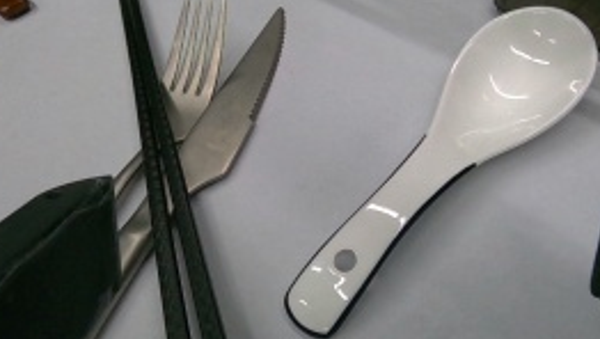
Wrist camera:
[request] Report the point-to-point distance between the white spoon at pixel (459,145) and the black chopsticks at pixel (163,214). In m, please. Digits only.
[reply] 0.093
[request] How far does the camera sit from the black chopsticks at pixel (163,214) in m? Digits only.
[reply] 0.154
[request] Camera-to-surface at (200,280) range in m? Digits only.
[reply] 0.139
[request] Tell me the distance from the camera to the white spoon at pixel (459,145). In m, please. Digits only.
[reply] 0.151
